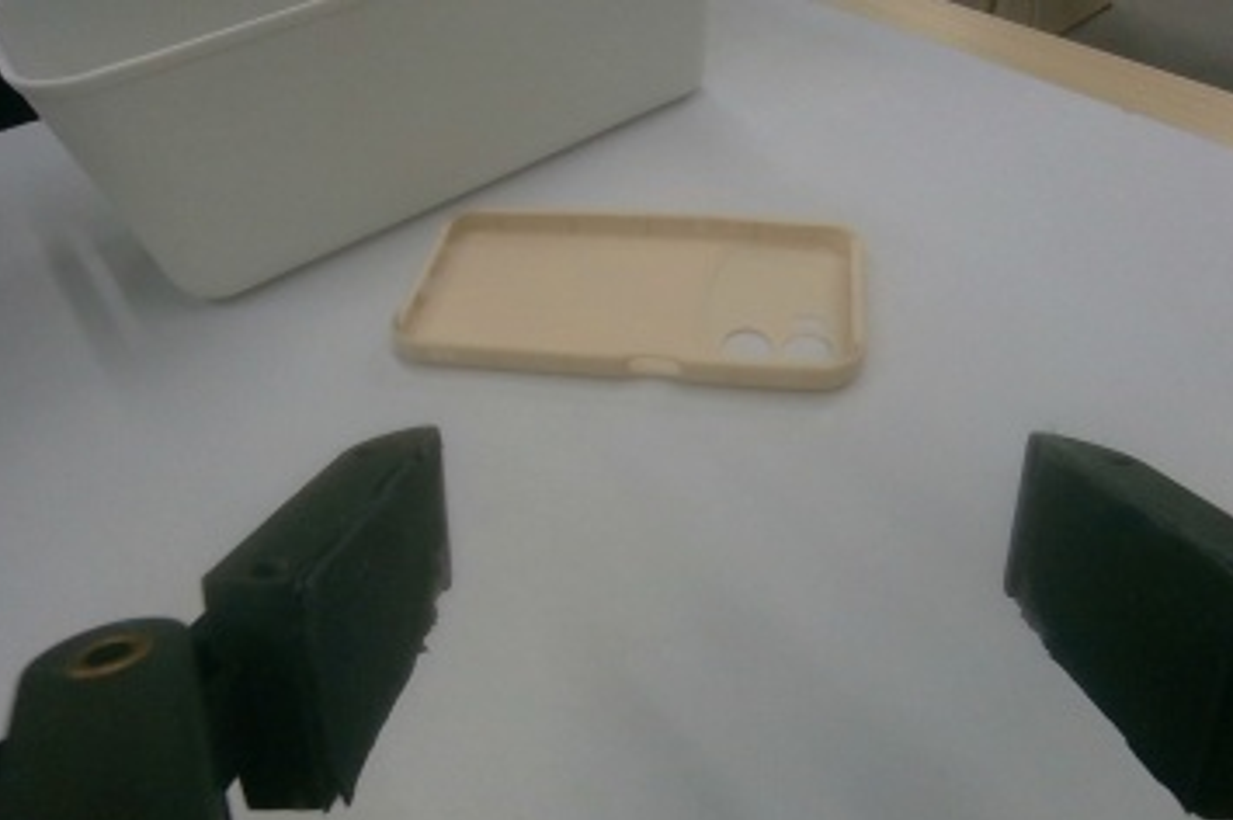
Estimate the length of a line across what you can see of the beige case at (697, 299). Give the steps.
Physical size ≈ 16.8 cm
Opposite edges: (420, 282), (861, 310)
Apparent size = sqrt((861 - 420)^2 + (310 - 282)^2) = 442 px
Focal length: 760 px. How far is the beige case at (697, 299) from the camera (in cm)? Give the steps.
Distance from the camera = focal length * physical size / apparent size = 760 * 16.8 / 442 = 28.9 cm
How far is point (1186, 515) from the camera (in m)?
0.074
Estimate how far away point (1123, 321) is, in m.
0.257
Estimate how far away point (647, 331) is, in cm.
27.2
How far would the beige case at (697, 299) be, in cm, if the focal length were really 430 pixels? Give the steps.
Distance from the camera = focal length * physical size / apparent size = 430 * 16.8 / 442 = 16.3 cm
